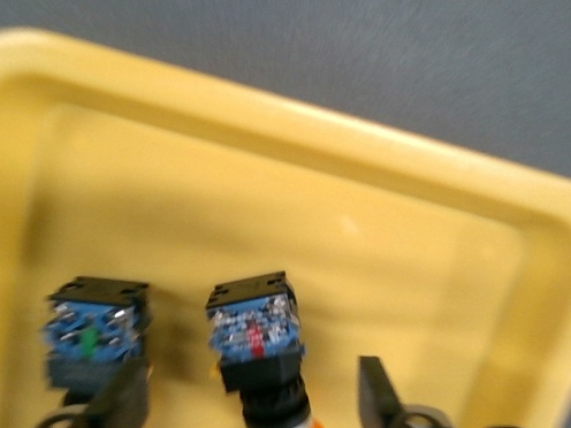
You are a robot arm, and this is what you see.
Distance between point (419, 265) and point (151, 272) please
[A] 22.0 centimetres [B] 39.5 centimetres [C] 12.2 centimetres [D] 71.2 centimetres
C
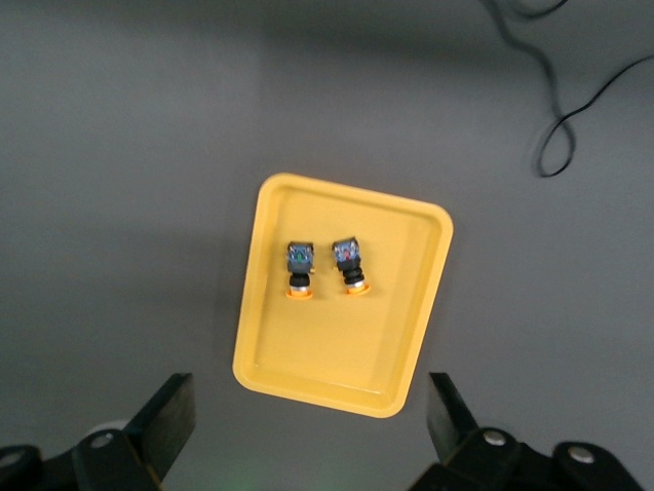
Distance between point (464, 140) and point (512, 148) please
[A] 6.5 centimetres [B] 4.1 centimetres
A
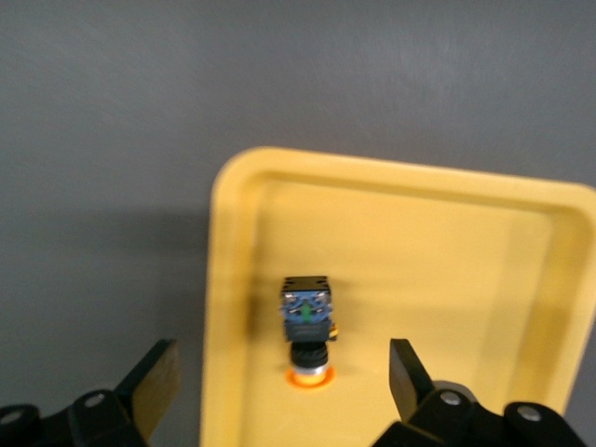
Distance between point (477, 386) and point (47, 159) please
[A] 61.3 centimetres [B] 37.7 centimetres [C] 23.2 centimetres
B
